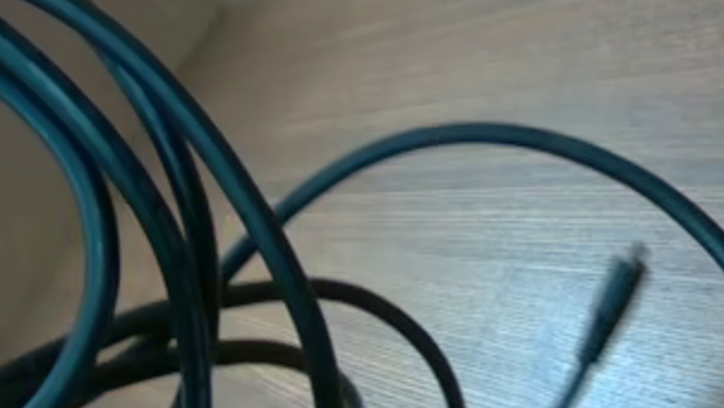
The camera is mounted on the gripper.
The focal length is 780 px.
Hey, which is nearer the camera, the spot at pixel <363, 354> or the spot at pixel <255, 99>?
the spot at pixel <363, 354>
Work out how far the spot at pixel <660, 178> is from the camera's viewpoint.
approx. 33.6 centimeters
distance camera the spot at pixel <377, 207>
approx. 47.9 centimeters
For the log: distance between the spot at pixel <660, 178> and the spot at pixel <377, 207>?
approx. 18.9 centimeters
